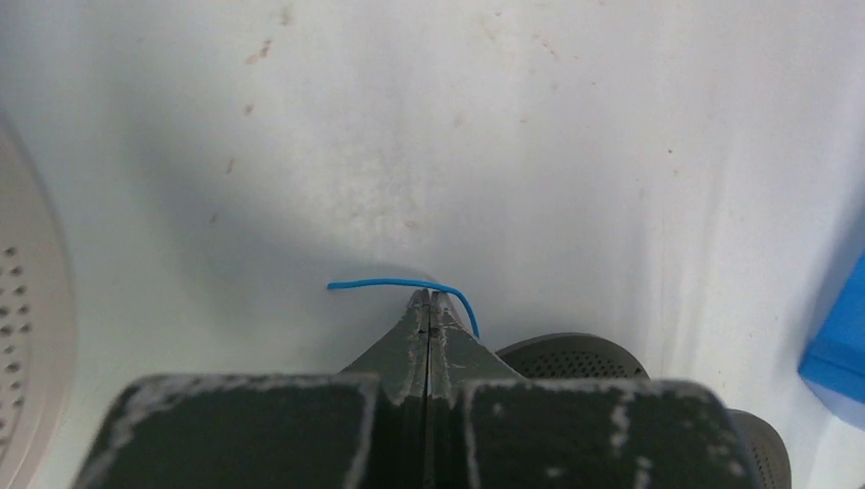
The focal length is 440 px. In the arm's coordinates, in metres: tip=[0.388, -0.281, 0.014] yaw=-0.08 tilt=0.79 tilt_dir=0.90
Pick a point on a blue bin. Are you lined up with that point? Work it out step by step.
Blue bin: at (833, 361)
Going straight down, the gripper lands at: (425, 297)
Error right in the image: about 0.318 m
Error up in the image: about -0.102 m
Image right, in the arm's axes = (cos(yaw), sin(yaw)) = (cos(-0.08), sin(-0.08)) = (0.997, -0.080)
Image up, in the arm's axes = (-sin(yaw), cos(yaw)) = (0.080, 0.997)
Move = error right * image right + error up * image up = 0.318 * (0.997, -0.080) + (-0.102) * (0.080, 0.997) = (0.309, -0.127) m
Target = tip + move = (0.388, -0.281) + (0.309, -0.127) = (0.697, -0.408) m
Distance to move = sqrt(0.309^2 + (-0.127)^2) = 0.334 m
Lined up (within 0.02 m)? 0.334 >= 0.02, so no
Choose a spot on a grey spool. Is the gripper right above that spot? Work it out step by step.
Grey spool: at (566, 356)
Going straight down, the gripper lands at: (425, 297)
Error right in the image: about 0.061 m
Error up in the image: about -0.035 m
Image right, in the arm's axes = (cos(yaw), sin(yaw)) = (cos(-0.08), sin(-0.08)) = (0.997, -0.080)
Image up, in the arm's axes = (-sin(yaw), cos(yaw)) = (0.080, 0.997)
Move = error right * image right + error up * image up = 0.061 * (0.997, -0.080) + (-0.035) * (0.080, 0.997) = (0.058, -0.040) m
Target = tip + move = (0.388, -0.281) + (0.058, -0.040) = (0.446, -0.321) m
Distance to move = sqrt(0.058^2 + (-0.040)^2) = 0.070 m
Lined up (within 0.02 m)? 0.070 >= 0.02, so no
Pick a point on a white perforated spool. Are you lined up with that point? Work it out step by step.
White perforated spool: at (37, 311)
Going straight down, the gripper lands at: (425, 297)
Error right in the image: about -0.102 m
Error up in the image: about 0.016 m (measured parallel to the ground, though from here the point appears below the landing spot)
Image right, in the arm's axes = (cos(yaw), sin(yaw)) = (cos(-0.08), sin(-0.08)) = (0.997, -0.080)
Image up, in the arm's axes = (-sin(yaw), cos(yaw)) = (0.080, 0.997)
Move = error right * image right + error up * image up = -0.102 * (0.997, -0.080) + 0.016 * (0.080, 0.997) = (-0.100, 0.024) m
Target = tip + move = (0.388, -0.281) + (-0.100, 0.024) = (0.288, -0.257) m
Distance to move = sqrt((-0.100)^2 + 0.024^2) = 0.103 m
Lined up (within 0.02 m)? 0.103 >= 0.02, so no
